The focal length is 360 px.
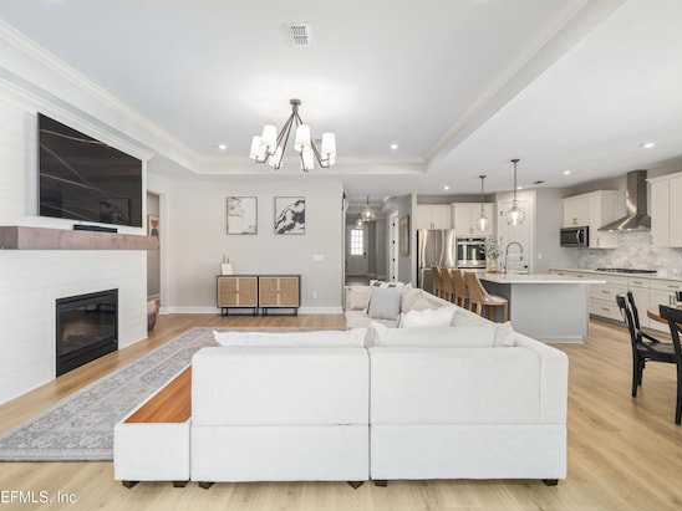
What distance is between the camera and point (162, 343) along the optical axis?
4.79 metres

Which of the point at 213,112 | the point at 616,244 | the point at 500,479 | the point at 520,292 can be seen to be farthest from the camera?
the point at 616,244

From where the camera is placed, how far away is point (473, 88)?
3554 millimetres

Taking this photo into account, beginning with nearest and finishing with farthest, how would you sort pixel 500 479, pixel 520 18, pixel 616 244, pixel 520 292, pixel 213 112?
pixel 500 479 → pixel 520 18 → pixel 213 112 → pixel 520 292 → pixel 616 244

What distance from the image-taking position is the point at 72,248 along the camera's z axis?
3.55m

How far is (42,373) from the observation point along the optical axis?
339cm

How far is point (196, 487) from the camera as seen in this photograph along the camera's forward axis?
191 centimetres

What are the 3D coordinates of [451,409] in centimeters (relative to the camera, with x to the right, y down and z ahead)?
(57, 80, 187)

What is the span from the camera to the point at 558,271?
24.9 ft

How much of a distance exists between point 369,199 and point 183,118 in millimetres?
7144

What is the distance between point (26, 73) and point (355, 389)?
350 centimetres

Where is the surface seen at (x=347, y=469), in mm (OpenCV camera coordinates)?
(35, 1110, 1879)

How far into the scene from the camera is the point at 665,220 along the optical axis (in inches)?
216

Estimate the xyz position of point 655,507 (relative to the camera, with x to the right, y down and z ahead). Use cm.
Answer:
(155, 124, 179)

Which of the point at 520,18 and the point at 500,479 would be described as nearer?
the point at 500,479

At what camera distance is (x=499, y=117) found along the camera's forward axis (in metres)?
3.67

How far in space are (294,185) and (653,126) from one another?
528 centimetres

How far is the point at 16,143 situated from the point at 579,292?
6547 millimetres

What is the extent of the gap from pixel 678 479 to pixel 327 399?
2.01m

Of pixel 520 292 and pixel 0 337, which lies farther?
pixel 520 292

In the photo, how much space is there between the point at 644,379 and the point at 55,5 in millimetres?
5764

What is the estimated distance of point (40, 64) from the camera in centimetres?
297

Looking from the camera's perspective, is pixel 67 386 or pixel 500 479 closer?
pixel 500 479
